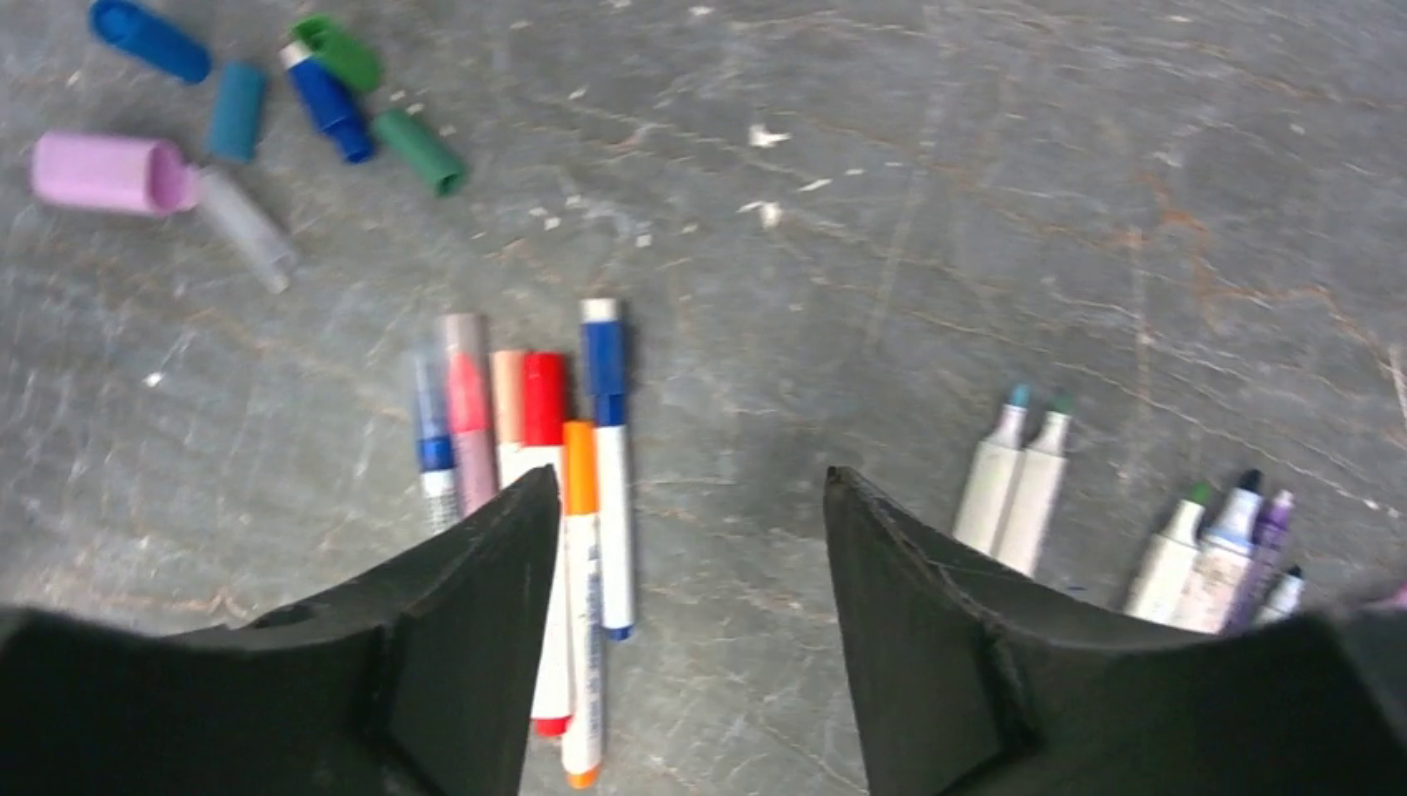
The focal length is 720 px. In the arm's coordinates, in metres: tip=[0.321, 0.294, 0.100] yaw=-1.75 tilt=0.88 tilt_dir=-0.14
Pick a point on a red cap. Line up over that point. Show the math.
Red cap: pixel (545, 382)
Going straight down, the gripper lands at: (706, 447)
Gap right in the image: about -0.052 m
Gap up in the image: about 0.022 m
Image right, in the arm's axes = (cos(yaw), sin(yaw)) = (cos(-1.75), sin(-1.75)) = (-0.178, -0.984)
Image up, in the arm's axes = (-sin(yaw), cos(yaw)) = (0.984, -0.178)
Move = gap right * image right + gap up * image up = -0.052 * (-0.178, -0.984) + 0.022 * (0.984, -0.178) = (0.031, 0.047) m
Target = tip + move = (0.321, 0.294) + (0.031, 0.047) = (0.352, 0.341) m
Distance to move = sqrt(0.031^2 + 0.047^2) = 0.056 m
Already lined up (within 0.02 m)? 0.056 >= 0.02, so no
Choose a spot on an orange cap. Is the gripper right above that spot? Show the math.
Orange cap: pixel (578, 430)
Going straight down, the gripper lands at: (706, 447)
Gap right in the image: about -0.041 m
Gap up in the image: about 0.007 m
Image right, in the arm's axes = (cos(yaw), sin(yaw)) = (cos(-1.75), sin(-1.75)) = (-0.178, -0.984)
Image up, in the arm's axes = (-sin(yaw), cos(yaw)) = (0.984, -0.178)
Move = gap right * image right + gap up * image up = -0.041 * (-0.178, -0.984) + 0.007 * (0.984, -0.178) = (0.014, 0.039) m
Target = tip + move = (0.321, 0.294) + (0.014, 0.039) = (0.335, 0.333) m
Distance to move = sqrt(0.014^2 + 0.039^2) = 0.041 m
Lined up (within 0.02 m)? 0.041 >= 0.02, so no
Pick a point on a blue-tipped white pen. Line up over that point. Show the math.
Blue-tipped white pen: pixel (603, 330)
Going straight down, the gripper lands at: (706, 447)
Gap right in the image: about -0.032 m
Gap up in the image: about 0.038 m
Image right, in the arm's axes = (cos(yaw), sin(yaw)) = (cos(-1.75), sin(-1.75)) = (-0.178, -0.984)
Image up, in the arm's axes = (-sin(yaw), cos(yaw)) = (0.984, -0.178)
Move = gap right * image right + gap up * image up = -0.032 * (-0.178, -0.984) + 0.038 * (0.984, -0.178) = (0.043, 0.025) m
Target = tip + move = (0.321, 0.294) + (0.043, 0.025) = (0.364, 0.319) m
Distance to move = sqrt(0.043^2 + 0.025^2) = 0.050 m
Already lined up (within 0.02 m)? 0.050 >= 0.02, so no
